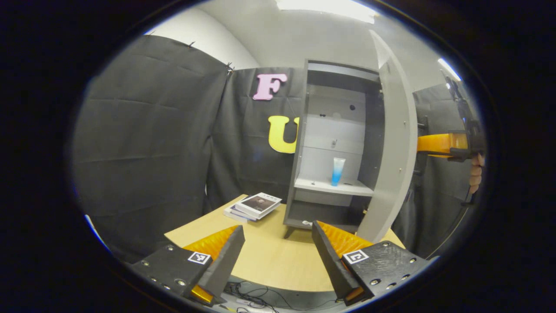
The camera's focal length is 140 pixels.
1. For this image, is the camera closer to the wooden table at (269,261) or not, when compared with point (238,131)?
Yes.
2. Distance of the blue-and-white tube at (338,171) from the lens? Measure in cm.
~56.4 centimeters.
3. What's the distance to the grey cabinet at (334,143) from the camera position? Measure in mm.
~779 millimeters.
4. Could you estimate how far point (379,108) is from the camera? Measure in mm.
~488 millimeters.
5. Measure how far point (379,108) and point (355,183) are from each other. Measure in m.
~0.454 meters.
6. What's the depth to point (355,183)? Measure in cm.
~62.7 centimeters.
